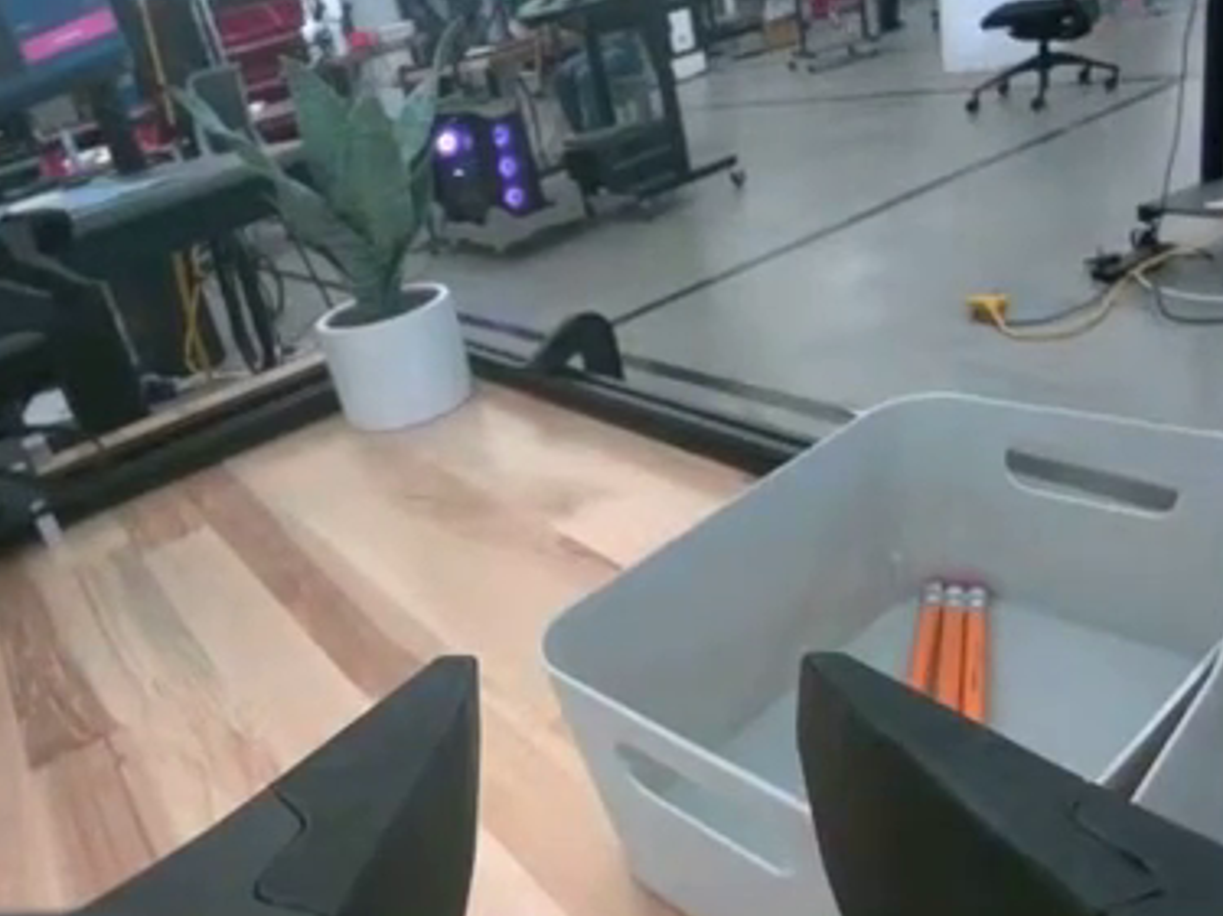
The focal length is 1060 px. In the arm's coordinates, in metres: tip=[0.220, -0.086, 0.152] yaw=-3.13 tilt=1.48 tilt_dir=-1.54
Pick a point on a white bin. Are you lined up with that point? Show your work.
White bin: pixel (1074, 506)
Where the gripper would land if lowered vertically: below the picture
Gap right in the picture ≈ 0.148 m
Gap up in the picture ≈ 0.227 m
Picture right, in the arm's axes = (cos(yaw), sin(yaw)) = (cos(-3.13), sin(-3.13)) = (-1.000, -0.012)
Picture up, in the arm's axes = (-sin(yaw), cos(yaw)) = (0.012, -1.000)
Move = gap right * picture right + gap up * picture up = 0.148 * (-1.000, -0.012) + 0.227 * (0.012, -1.000) = (-0.145, -0.229) m
New position = tip + move = (0.220, -0.086) + (-0.145, -0.229) = (0.075, -0.315) m
Length of the move = sqrt((-0.145)^2 + (-0.229)^2) = 0.271 m
Lined up (within 0.02 m)? 0.271 >= 0.02, so no
